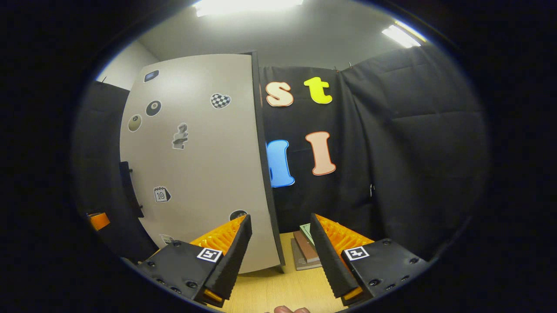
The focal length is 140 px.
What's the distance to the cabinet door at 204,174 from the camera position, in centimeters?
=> 31.5 cm.
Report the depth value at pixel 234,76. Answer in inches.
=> 12.0 in.
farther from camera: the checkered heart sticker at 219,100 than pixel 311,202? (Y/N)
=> N.
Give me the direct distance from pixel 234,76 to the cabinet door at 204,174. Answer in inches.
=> 12.1 in.
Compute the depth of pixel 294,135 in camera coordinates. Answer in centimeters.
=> 95.3 cm.
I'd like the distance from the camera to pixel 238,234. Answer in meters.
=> 0.100 m.
